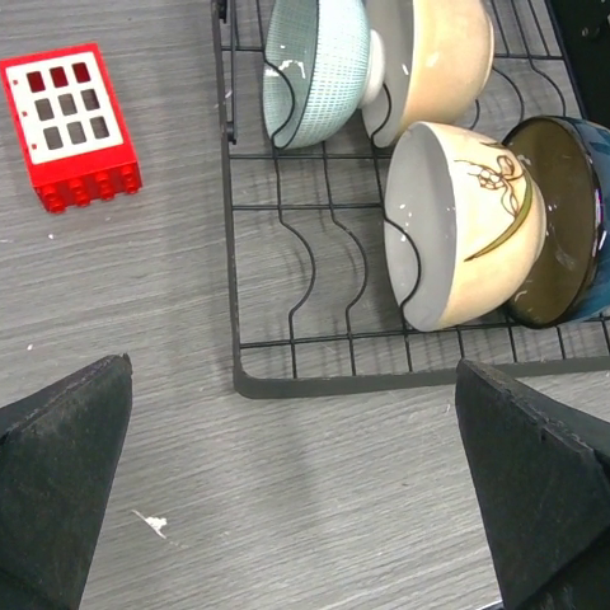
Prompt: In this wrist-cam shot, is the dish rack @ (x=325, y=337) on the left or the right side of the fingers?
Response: Right

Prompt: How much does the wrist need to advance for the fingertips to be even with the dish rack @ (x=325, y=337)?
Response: Approx. 4.8 inches

